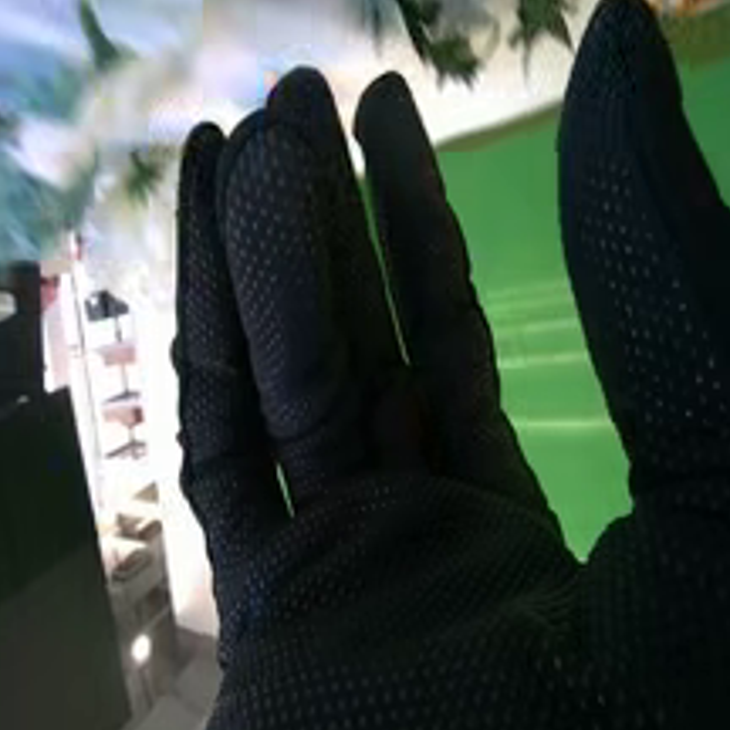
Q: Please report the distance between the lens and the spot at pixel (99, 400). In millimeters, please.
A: about 5139 millimeters
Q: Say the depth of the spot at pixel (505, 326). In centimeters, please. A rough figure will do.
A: about 72 centimeters
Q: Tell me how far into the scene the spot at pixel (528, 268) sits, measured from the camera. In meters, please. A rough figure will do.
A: about 0.68 meters
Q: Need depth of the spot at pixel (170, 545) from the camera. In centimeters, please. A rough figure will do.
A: about 399 centimeters
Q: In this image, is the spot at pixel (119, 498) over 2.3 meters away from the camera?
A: yes
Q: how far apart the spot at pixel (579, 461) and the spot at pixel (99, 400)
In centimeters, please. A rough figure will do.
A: about 597 centimeters
